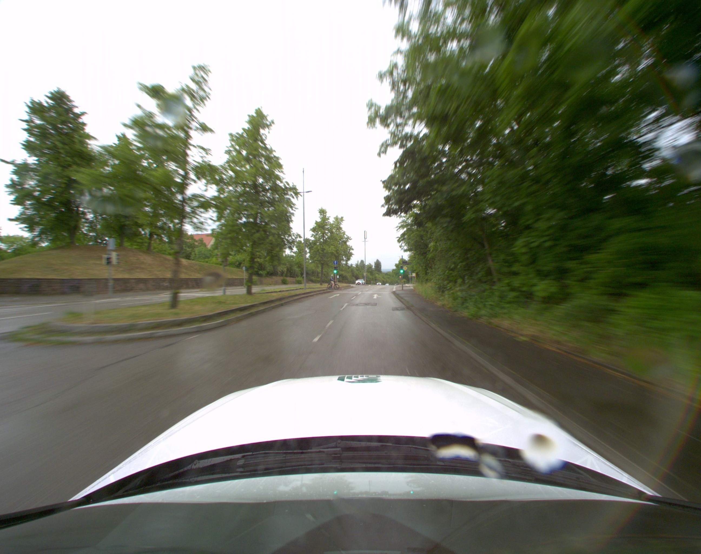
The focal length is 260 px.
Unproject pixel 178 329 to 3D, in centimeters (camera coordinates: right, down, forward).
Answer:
(-472, 141, 698)

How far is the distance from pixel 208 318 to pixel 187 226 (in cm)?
419

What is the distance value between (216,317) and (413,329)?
6320mm

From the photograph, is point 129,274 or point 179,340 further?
point 129,274

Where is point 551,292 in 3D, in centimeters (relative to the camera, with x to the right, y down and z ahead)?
(465, 39, 623)

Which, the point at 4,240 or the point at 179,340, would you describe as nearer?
the point at 179,340

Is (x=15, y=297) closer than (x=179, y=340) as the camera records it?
No

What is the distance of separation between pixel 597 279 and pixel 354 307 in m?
9.44

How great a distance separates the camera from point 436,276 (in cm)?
1821

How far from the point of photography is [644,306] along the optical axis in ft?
13.0

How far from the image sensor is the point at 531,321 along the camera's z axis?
545cm

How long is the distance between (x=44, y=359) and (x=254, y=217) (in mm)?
11679

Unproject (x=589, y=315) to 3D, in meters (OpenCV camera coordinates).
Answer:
(4.41, 0.74, 4.94)

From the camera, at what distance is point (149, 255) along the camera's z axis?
32169 mm

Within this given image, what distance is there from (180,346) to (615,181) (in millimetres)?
9750

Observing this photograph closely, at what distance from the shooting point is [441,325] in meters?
7.11

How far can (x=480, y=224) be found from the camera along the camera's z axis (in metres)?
10.2

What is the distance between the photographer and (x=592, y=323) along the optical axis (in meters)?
4.71

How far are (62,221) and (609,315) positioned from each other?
42.9m

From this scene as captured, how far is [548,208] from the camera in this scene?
263 inches

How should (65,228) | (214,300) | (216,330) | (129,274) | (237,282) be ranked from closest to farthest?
(216,330) < (214,300) < (129,274) < (65,228) < (237,282)

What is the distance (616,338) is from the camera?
12.6 ft

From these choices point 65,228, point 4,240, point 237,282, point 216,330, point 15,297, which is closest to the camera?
point 216,330
